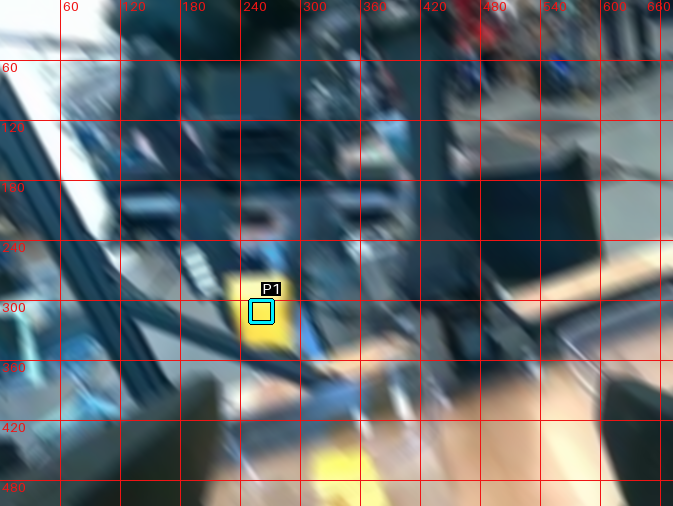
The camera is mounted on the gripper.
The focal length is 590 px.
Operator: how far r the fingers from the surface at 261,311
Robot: The distance separating the surface at 261,311 from the fingertips is 23.3 cm.
